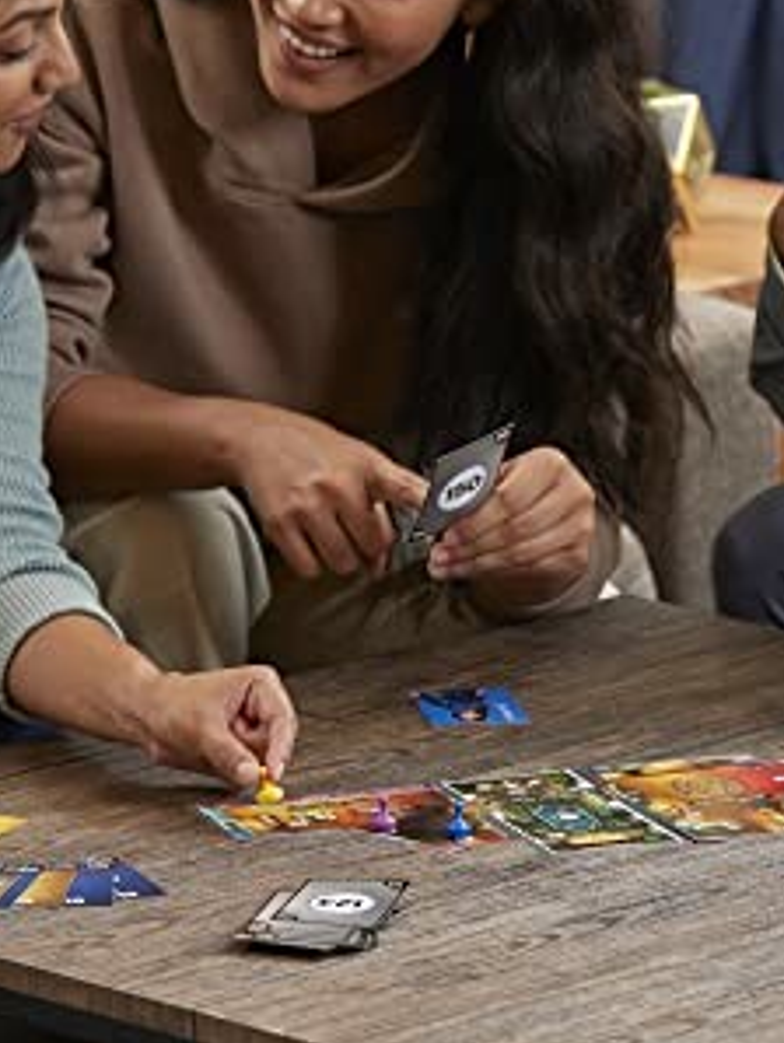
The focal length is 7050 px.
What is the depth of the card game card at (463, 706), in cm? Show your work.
Endpoints: (415, 708), (521, 706)
Real size ≈ 7.0 cm
Apparent size = √((521 − 415)² + (708 − 706)²) = 106 px
Distance from the camera = focal length × real size ÷ apparent size = 7050 × 7.0 ÷ 106 = 465.6 cm
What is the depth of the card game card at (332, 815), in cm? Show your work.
Endpoints: (199, 813), (480, 815)
Real size ≈ 17.0 cm
Apparent size = √((480 − 199)² + (815 − 813)²) = 281 px
Distance from the camera = focal length × real size ÷ apparent size = 7050 × 17.0 ÷ 281 = 426.5 cm
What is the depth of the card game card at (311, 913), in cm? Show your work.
Endpoints: (236, 938), (406, 882)
Real size ≈ 10.0 cm
Apparent size = √((406 − 236)² + (938 − 882)²) = 179 px
Distance from the camera = focal length × real size ÷ apparent size = 7050 × 10.0 ÷ 179 = 393.9 cm
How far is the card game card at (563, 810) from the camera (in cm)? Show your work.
Endpoints: (449, 788), (678, 840)
Real size ≈ 14.3 cm
Apparent size = √((678 − 449)² + (840 − 788)²) = 235 px
Distance from the camera = focal length × real size ÷ apparent size = 7050 × 14.3 ÷ 235 = 429.0 cm
